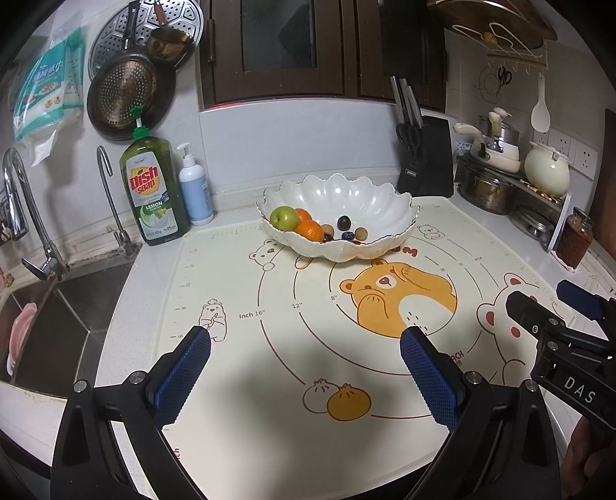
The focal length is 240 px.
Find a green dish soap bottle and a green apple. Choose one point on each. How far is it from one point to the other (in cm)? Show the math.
Green dish soap bottle: pixel (146, 165), depth ≈ 34.2 cm
Green apple: pixel (285, 219), depth ≈ 35.8 cm
Offset in the image plane ≈ 28.9 cm
Depth offset = 35.8 − 34.2 = 1.6 cm
Distance = √(offset in the image plane² + depth offset²) = √(28.9² + 1.6²) = 28.9 cm
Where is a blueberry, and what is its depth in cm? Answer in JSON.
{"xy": [343, 224], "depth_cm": 42.1}
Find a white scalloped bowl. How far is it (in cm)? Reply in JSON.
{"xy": [377, 209], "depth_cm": 47.0}
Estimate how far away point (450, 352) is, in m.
0.226
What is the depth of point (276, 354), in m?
0.245
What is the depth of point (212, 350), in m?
0.248
